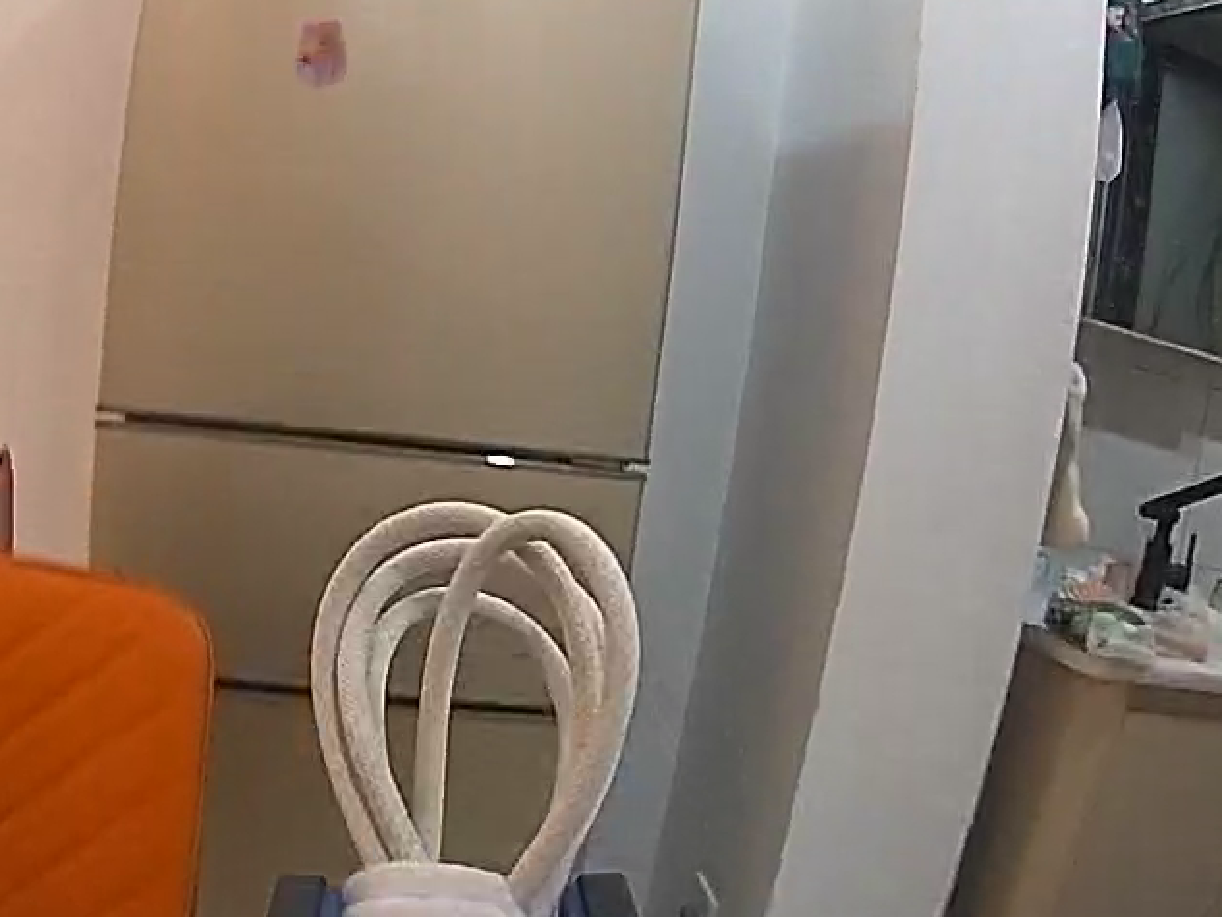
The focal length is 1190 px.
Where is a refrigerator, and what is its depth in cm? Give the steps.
Pixel: (402, 166)
Opposite edges: (109, 295), (658, 359)
Size in the image = sqrt((658 - 109)**2 + (359 - 295)**2) = 553 px
Real size ~ 50.8 cm
Distance = focal length * real size / size in the image = 1190 * 50.8 / 553 = 109.3 cm
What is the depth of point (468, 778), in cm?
115.9
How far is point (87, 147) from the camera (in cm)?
146.0
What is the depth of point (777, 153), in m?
1.510
